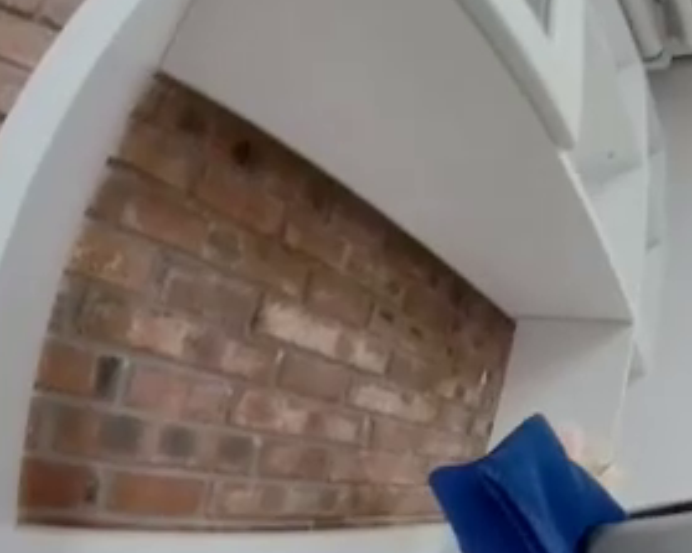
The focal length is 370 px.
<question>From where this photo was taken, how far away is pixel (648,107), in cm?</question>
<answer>81.4 cm</answer>
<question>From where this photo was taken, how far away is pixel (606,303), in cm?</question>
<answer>52.7 cm</answer>
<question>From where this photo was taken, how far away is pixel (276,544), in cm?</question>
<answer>35.1 cm</answer>
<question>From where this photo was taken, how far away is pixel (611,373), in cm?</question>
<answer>52.7 cm</answer>
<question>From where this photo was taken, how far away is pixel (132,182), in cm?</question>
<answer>39.0 cm</answer>
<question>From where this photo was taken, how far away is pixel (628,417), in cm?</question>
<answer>69.2 cm</answer>
